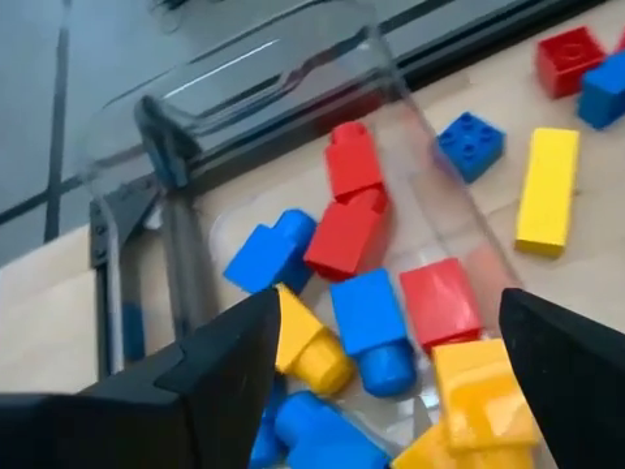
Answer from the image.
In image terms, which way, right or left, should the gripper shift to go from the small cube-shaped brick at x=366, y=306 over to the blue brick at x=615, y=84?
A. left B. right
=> B.
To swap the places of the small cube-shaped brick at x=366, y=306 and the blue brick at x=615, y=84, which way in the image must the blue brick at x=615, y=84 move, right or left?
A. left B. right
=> A.
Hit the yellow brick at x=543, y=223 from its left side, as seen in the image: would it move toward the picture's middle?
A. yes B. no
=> B.
